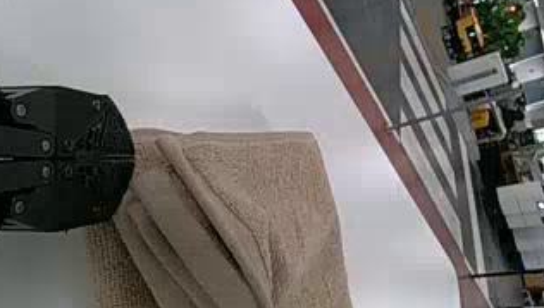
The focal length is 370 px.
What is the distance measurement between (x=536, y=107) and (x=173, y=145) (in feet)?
27.962

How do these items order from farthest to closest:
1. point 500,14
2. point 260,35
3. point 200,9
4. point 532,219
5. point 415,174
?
point 500,14 > point 532,219 > point 415,174 > point 260,35 > point 200,9

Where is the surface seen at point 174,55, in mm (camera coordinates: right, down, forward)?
(-75, -75, 283)

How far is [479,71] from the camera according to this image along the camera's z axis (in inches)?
273.72

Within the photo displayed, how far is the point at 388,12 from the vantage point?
4941mm

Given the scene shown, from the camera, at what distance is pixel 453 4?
826.0 cm

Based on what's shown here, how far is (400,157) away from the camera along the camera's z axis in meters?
3.710

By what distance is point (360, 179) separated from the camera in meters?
0.512

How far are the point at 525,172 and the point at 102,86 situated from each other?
27.420 feet

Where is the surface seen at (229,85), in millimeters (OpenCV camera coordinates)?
(-38, -61, 329)

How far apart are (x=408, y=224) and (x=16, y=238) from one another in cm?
58.2

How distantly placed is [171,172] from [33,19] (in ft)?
0.372

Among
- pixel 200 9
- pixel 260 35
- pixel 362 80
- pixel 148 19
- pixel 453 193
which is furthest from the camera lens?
pixel 453 193

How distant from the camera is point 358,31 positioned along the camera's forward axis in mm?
3601

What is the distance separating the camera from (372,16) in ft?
13.824

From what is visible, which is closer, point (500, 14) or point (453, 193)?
point (453, 193)

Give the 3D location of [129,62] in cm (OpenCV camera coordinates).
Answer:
(-9.5, -6.1, 24.6)

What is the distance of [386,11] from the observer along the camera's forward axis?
4.898 m

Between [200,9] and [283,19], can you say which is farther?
[283,19]

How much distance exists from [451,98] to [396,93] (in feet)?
11.481

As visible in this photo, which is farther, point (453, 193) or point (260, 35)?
point (453, 193)

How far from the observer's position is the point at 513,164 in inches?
280.97

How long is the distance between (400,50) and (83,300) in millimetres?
5244
